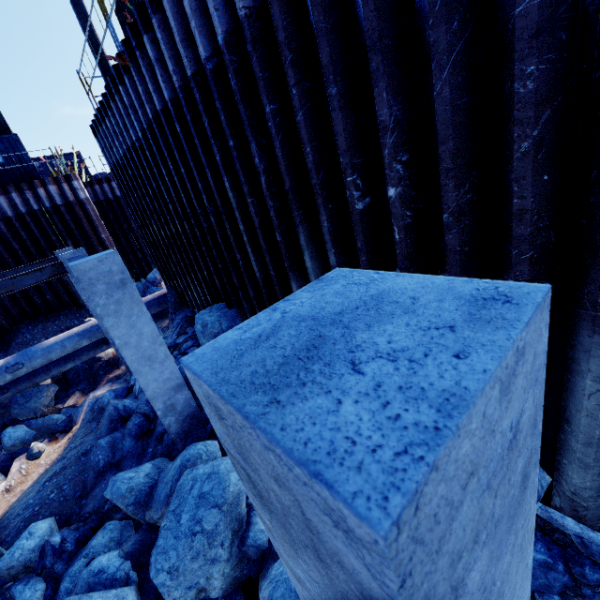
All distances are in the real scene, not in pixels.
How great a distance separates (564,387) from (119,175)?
1129cm

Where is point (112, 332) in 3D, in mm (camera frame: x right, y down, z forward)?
(-2822, 486, 4504)

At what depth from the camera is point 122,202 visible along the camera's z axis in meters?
20.2

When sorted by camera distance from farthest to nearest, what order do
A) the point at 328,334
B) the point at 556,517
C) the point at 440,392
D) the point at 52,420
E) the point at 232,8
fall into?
the point at 52,420 → the point at 232,8 → the point at 556,517 → the point at 328,334 → the point at 440,392

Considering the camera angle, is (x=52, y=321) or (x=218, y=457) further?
(x=52, y=321)

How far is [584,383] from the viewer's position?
234cm

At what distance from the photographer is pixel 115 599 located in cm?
335

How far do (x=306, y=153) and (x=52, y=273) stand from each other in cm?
823

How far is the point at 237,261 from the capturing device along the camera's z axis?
6.08 metres

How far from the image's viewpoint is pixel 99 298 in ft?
14.3

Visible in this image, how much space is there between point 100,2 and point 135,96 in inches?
73.7

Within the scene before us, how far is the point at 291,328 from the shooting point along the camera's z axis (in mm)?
748

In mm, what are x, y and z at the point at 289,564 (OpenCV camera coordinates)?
(-35, 864, 979)

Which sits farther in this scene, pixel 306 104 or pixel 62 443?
pixel 62 443

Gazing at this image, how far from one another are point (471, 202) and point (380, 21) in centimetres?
154

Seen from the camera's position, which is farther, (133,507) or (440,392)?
(133,507)

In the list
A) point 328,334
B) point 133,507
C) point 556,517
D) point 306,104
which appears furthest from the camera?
point 133,507

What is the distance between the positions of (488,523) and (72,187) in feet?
66.0

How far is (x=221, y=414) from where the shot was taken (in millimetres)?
659

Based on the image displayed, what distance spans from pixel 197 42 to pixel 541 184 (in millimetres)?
4291

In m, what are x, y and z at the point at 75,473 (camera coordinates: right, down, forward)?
(-4.73, 3.66, 6.32)

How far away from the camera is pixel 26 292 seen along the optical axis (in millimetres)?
14836

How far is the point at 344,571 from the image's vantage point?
1.57 ft
